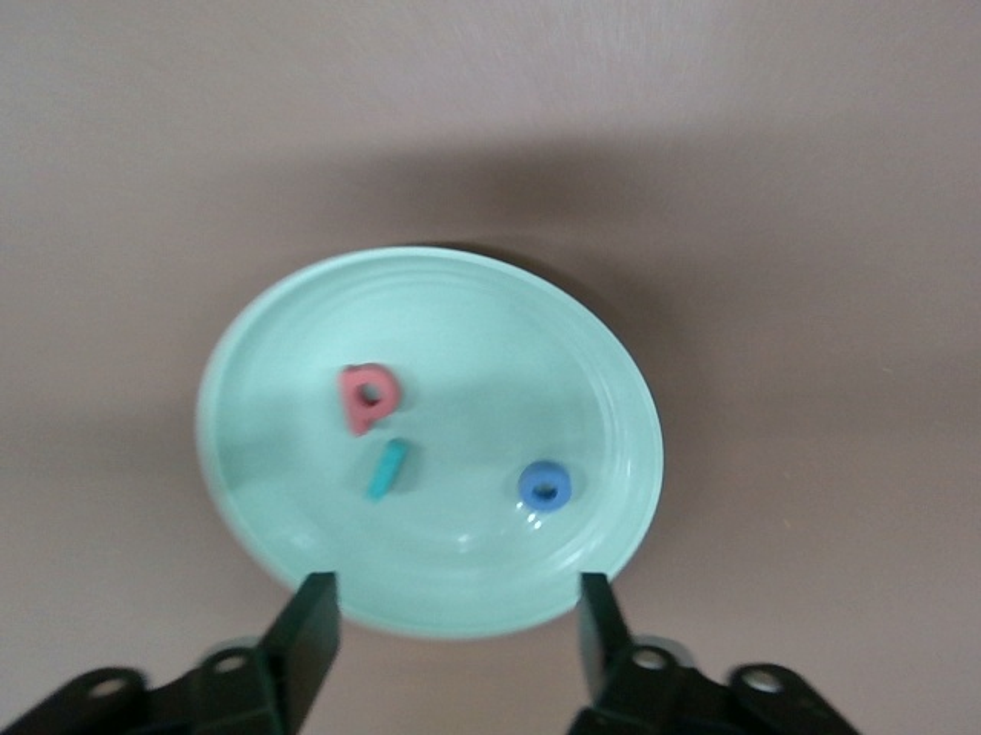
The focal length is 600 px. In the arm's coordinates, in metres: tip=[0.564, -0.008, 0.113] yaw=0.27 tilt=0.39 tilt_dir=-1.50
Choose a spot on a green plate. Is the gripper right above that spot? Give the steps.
Green plate: pixel (512, 375)
Where the gripper would land: (490, 398)
Gap right in the image: about 0.010 m
Gap up in the image: about 0.012 m
Image right, in the arm's axes = (cos(yaw), sin(yaw)) = (cos(0.27), sin(0.27)) = (0.964, 0.267)
Image up, in the arm's axes = (-sin(yaw), cos(yaw)) = (-0.267, 0.964)
Move = gap right * image right + gap up * image up = 0.010 * (0.964, 0.267) + 0.012 * (-0.267, 0.964) = (0.006, 0.014) m
Target = tip + move = (0.564, -0.008) + (0.006, 0.014) = (0.570, 0.006) m
Distance to move = sqrt(0.006^2 + 0.014^2) = 0.015 m
Lined up (within 0.02 m)? 0.015 < 0.02, so yes
